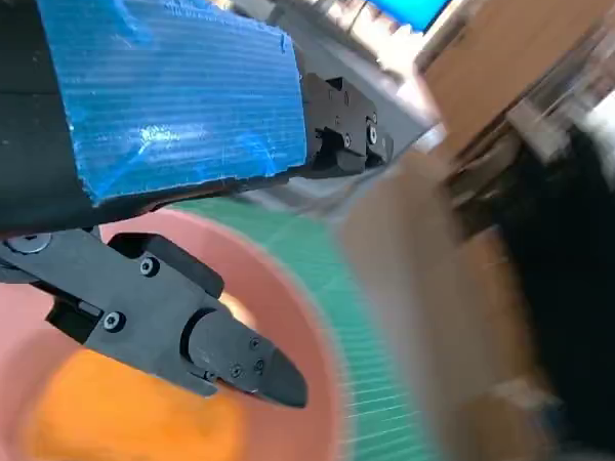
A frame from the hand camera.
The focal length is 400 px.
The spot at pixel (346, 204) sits 117.9 cm from the camera.
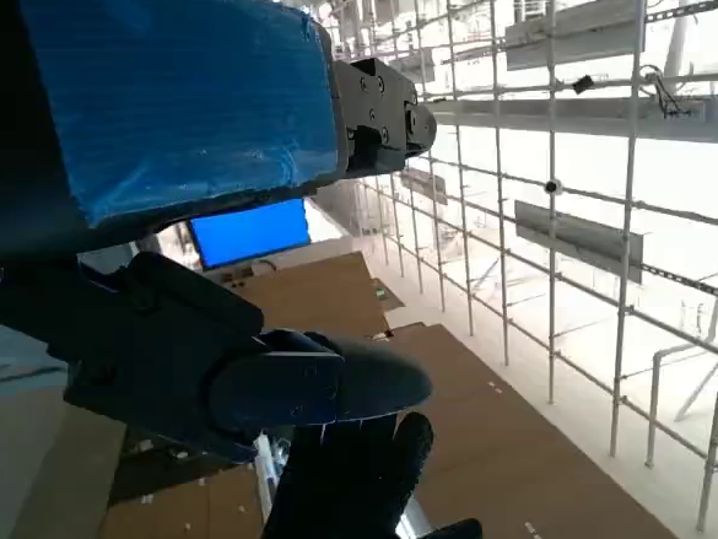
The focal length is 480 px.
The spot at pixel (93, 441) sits 247.1 cm from the camera.
